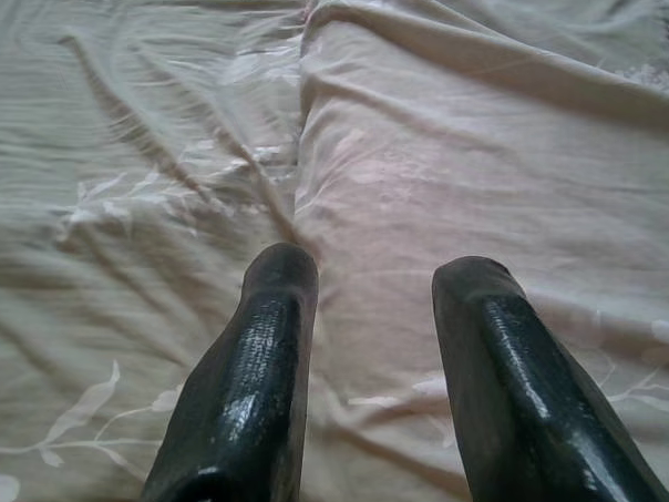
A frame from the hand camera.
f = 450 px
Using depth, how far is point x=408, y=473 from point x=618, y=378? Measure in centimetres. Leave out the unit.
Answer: 13.4
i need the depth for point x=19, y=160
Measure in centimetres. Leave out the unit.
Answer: 44.0
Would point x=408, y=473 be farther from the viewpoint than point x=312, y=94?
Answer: no
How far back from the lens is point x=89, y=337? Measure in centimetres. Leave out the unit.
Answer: 36.1
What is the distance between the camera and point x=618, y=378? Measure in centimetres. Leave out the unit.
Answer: 25.0
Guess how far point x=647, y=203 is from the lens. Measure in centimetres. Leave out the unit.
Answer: 30.6
